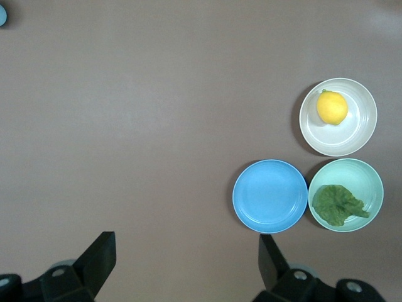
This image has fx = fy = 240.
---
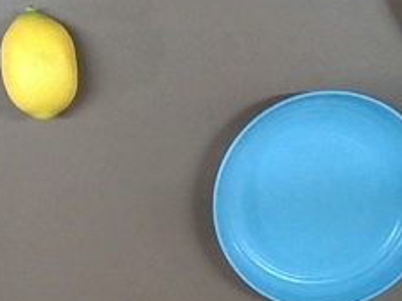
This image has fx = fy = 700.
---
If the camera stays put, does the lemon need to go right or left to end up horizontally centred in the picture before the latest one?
left

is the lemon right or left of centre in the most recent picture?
left

